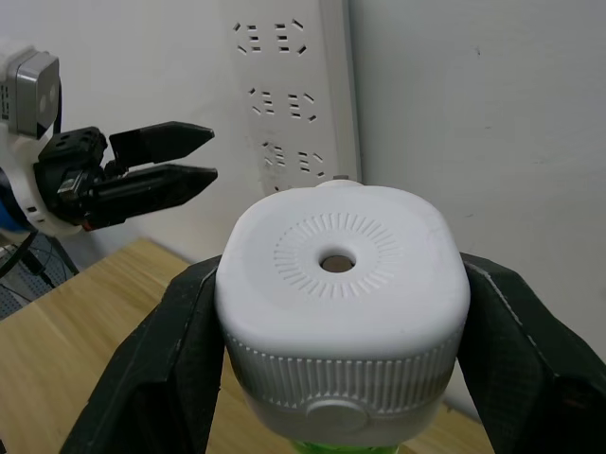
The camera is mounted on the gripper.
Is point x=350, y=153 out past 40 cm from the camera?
No.
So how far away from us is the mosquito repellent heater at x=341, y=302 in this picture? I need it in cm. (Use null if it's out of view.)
7.3 cm or so.
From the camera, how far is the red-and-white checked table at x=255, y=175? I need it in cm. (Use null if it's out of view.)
null
